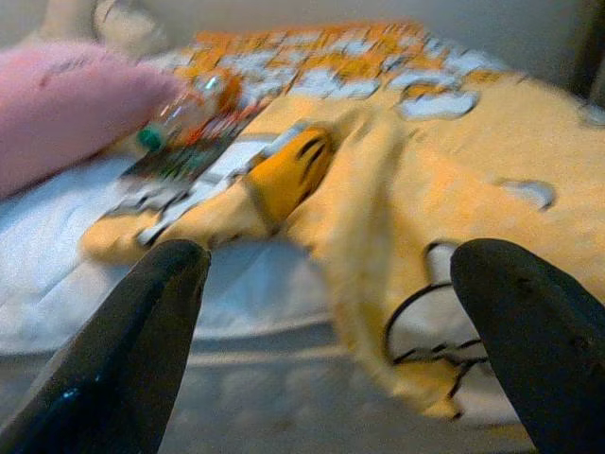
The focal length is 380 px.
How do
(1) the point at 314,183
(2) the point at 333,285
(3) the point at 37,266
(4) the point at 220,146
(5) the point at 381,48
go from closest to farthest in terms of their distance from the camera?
(2) the point at 333,285
(1) the point at 314,183
(3) the point at 37,266
(4) the point at 220,146
(5) the point at 381,48

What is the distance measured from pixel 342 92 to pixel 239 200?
45.3cm

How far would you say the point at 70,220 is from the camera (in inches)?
17.28

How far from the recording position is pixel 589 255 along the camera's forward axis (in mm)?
281

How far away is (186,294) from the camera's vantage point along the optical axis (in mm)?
85

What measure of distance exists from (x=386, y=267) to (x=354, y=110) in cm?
16.3

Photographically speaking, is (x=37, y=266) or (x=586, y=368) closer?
(x=586, y=368)

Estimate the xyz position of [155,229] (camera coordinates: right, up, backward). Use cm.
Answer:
(-13.1, -0.5, -34.4)

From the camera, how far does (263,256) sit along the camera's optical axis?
36.3 centimetres

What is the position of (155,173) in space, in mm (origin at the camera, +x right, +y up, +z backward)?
(-181, 63, -478)

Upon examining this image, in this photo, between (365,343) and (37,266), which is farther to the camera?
(37,266)

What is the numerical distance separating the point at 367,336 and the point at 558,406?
0.802ft

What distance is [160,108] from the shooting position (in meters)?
0.538

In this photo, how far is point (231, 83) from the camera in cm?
57.9

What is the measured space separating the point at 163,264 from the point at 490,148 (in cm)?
44.9

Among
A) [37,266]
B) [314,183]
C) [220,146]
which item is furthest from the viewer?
[220,146]

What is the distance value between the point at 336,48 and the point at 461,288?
40.59 inches

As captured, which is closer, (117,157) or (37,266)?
(37,266)

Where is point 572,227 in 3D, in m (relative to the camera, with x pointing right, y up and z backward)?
(0.208, -0.003, -0.294)

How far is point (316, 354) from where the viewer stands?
0.371 meters

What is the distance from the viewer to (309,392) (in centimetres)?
40.3

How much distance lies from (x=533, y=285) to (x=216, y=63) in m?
1.077

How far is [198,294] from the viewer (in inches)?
3.75
